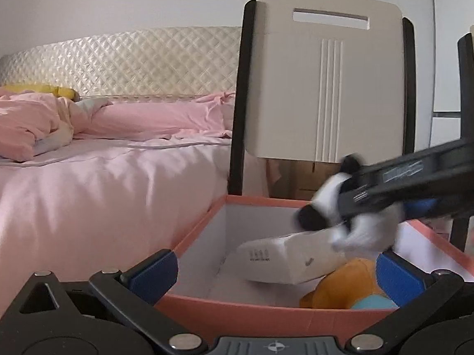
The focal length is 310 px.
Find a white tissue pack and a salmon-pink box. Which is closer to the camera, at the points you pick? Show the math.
White tissue pack: pixel (296, 258), depth ≈ 34.6 cm
Salmon-pink box: pixel (229, 312), depth ≈ 18.8 cm
Depths: 18.8 < 34.6
Answer: salmon-pink box
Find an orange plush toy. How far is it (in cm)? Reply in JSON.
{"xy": [351, 283], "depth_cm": 32.1}
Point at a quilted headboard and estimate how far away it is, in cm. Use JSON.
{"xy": [170, 61], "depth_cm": 126.5}
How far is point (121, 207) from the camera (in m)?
0.262
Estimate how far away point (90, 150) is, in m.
0.597
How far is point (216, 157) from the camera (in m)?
0.584
